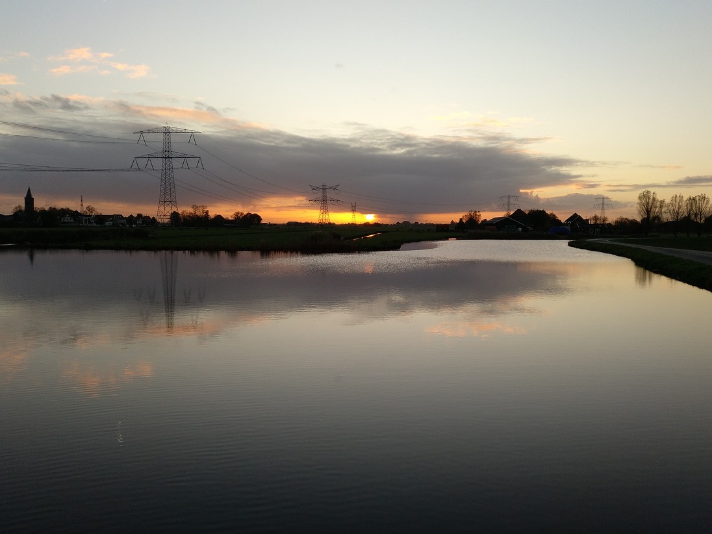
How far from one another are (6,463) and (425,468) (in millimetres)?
5970

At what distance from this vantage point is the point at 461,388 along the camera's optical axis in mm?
12239

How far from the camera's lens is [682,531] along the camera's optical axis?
6.57m

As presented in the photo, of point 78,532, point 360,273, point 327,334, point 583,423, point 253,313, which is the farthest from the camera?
point 360,273

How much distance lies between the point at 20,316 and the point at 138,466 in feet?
55.9

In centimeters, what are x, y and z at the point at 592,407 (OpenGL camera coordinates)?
(444, -265, -1105)

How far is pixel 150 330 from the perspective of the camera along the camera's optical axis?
19.2m

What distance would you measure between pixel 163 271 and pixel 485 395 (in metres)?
34.5

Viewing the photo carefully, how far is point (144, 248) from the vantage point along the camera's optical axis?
7057 cm

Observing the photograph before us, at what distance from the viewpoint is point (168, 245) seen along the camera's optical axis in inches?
2832

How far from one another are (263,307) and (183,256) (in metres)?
36.8

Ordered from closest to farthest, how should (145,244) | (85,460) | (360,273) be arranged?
(85,460) < (360,273) < (145,244)

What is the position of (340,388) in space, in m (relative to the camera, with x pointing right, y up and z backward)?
(-0.32, -2.54, -12.29)

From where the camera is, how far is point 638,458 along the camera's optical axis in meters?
8.61

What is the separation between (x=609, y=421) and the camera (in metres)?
10.2

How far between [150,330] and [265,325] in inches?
145

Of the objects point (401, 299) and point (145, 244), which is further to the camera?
point (145, 244)

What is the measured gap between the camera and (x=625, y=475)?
8.04 metres

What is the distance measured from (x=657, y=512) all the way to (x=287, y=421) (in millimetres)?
5749

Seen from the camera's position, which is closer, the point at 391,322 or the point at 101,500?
the point at 101,500

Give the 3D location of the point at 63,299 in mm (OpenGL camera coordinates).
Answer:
(-13273, -1474, -27073)

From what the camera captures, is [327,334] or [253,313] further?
[253,313]

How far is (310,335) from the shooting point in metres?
18.1
